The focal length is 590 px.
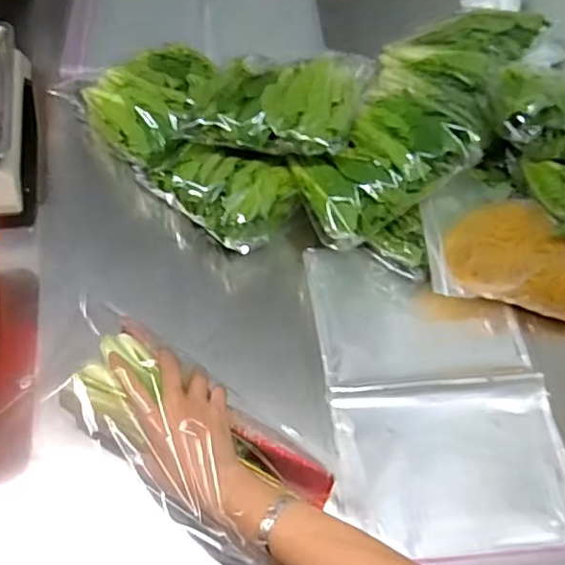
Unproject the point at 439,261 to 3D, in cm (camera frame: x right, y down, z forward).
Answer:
(17.3, -2.0, 69.1)

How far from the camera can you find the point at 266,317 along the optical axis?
0.75 metres

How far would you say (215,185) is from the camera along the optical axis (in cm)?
71.9

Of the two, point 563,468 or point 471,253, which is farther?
point 471,253

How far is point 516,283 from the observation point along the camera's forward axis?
713 mm

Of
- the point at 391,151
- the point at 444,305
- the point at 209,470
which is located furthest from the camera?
the point at 444,305

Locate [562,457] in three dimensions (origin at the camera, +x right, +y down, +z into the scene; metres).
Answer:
(0.301, 0.193, 0.666)

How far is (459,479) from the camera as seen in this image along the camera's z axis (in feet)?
2.10

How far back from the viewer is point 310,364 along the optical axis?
2.272 ft

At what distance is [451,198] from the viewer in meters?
0.76

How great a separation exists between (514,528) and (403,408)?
162 mm

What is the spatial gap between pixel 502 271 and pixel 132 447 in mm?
464

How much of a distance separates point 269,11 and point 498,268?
601 mm

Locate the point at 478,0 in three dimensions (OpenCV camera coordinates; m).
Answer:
(0.307, -0.448, 1.035)

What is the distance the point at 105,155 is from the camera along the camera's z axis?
0.83 m

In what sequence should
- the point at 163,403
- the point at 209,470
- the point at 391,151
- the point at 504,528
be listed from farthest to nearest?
the point at 391,151, the point at 504,528, the point at 163,403, the point at 209,470

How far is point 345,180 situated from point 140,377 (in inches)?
13.05

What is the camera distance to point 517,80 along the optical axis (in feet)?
2.65

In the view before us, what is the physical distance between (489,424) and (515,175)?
1.118 feet

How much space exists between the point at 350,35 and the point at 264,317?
2.218ft

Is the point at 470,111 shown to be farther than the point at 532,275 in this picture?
Yes

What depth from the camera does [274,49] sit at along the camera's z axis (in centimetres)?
101.4

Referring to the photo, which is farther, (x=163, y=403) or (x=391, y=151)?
(x=391, y=151)
